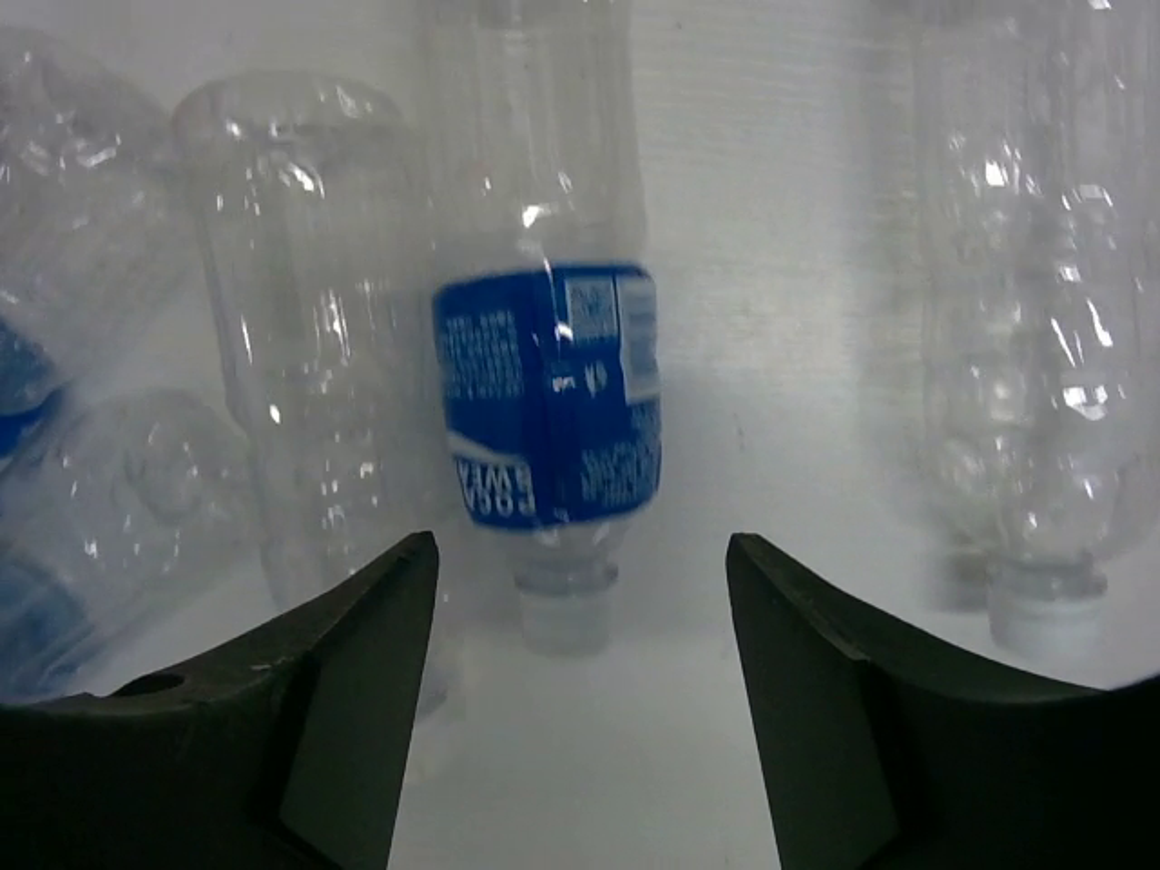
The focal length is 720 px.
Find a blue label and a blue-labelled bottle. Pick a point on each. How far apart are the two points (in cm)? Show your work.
Blue label: pixel (546, 352), depth ≈ 18.4 cm
Blue-labelled bottle: pixel (546, 299), depth ≈ 18.2 cm
Offset in the image plane ≈ 1.3 cm
Depth offset = 18.4 − 18.2 = 0.2 cm
Total distance = √(offset in the image plane² + depth offset²) = √(1.3² + 0.2²) = 1.3 cm
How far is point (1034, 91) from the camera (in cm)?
22.8
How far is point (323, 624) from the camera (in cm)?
9.6
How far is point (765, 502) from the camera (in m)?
0.25
